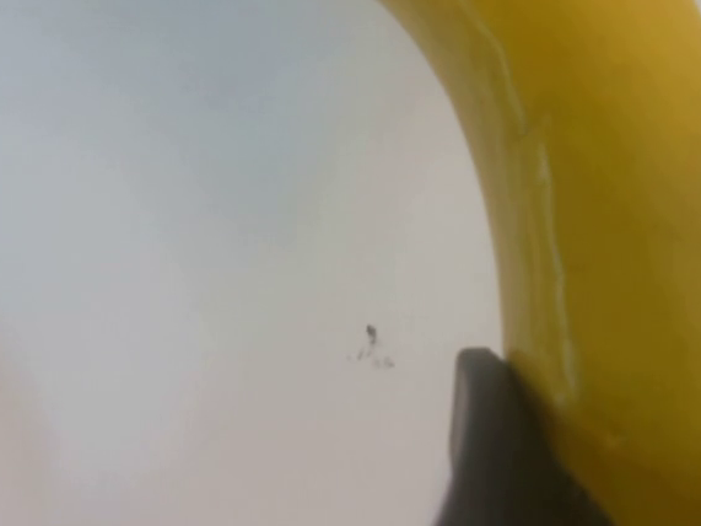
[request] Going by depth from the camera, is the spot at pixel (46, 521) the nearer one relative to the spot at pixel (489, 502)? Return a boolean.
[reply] False
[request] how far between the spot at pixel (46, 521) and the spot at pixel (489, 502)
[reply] ~25.3 centimeters
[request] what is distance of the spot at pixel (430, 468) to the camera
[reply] ~26.5 centimeters
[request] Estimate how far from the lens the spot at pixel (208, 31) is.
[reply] ~28.5 centimeters
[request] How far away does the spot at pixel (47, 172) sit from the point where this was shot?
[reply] ~28.9 centimeters
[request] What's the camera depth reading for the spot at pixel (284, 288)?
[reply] ~27.6 centimeters
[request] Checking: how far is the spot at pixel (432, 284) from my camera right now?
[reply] ~27.0 centimeters
